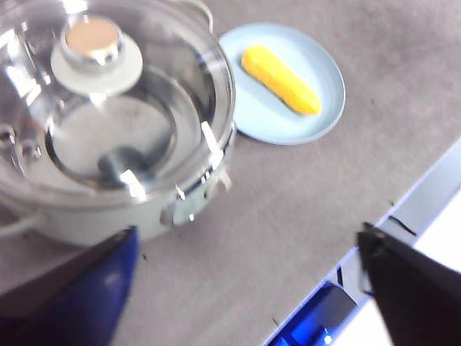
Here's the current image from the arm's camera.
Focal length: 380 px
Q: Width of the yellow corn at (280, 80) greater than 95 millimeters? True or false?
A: false
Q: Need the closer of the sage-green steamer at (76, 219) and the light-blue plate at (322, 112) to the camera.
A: the sage-green steamer
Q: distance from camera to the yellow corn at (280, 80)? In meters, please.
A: about 0.517 meters
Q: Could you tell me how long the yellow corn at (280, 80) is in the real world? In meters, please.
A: about 0.133 meters
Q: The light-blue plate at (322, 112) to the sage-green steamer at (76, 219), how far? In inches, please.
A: about 13.9 inches
